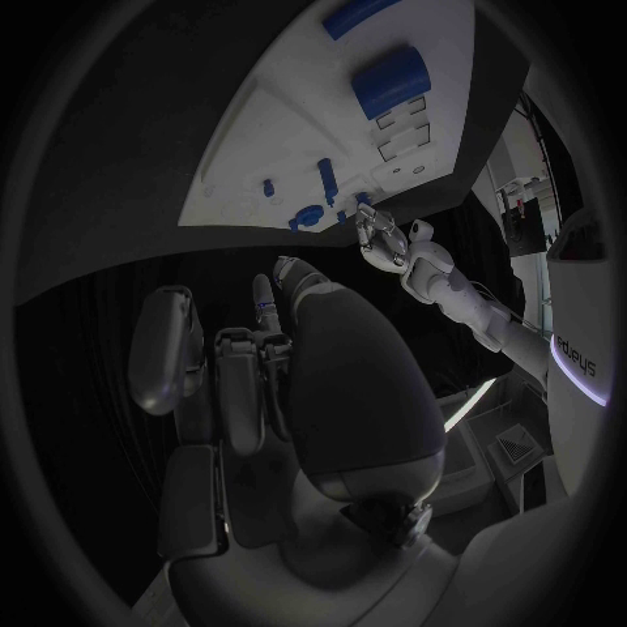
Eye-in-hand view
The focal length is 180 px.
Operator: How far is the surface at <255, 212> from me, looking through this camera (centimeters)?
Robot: about 28.1 centimeters
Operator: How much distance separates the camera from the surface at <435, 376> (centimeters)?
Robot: about 101.2 centimeters
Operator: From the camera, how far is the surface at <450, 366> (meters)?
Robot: about 0.970 meters
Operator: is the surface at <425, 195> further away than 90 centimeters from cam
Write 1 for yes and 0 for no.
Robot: 0
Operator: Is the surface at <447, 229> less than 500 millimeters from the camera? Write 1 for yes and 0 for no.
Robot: 0
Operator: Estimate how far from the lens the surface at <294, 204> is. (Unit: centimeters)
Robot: about 30.0 centimeters
